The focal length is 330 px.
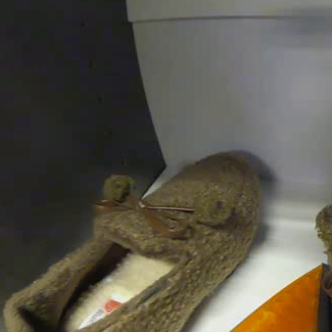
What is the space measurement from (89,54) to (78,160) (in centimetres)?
8.0

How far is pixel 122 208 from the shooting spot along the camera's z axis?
0.20m

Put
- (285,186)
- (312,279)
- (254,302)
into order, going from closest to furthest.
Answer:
(312,279)
(254,302)
(285,186)

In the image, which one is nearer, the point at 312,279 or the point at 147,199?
the point at 312,279

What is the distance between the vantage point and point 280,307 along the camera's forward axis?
107mm

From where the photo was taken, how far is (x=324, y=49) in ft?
0.59

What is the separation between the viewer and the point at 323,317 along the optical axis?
9.3cm

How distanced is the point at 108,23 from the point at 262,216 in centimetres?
20.8

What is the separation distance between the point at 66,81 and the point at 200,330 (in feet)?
0.64

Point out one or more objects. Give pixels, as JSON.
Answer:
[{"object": "dark-walled shoe cabinet", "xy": [8, 86]}]

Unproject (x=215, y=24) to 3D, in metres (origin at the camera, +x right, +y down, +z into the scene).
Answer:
(0.027, -0.109, 0.209)

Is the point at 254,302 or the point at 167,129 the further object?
the point at 167,129

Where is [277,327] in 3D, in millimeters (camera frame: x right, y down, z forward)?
(29, 61, 94)

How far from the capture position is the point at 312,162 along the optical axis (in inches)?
9.47

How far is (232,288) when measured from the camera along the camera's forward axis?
212 millimetres

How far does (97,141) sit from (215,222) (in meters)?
0.11

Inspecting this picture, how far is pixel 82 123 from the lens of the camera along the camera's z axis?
232 millimetres

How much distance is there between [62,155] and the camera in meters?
0.22
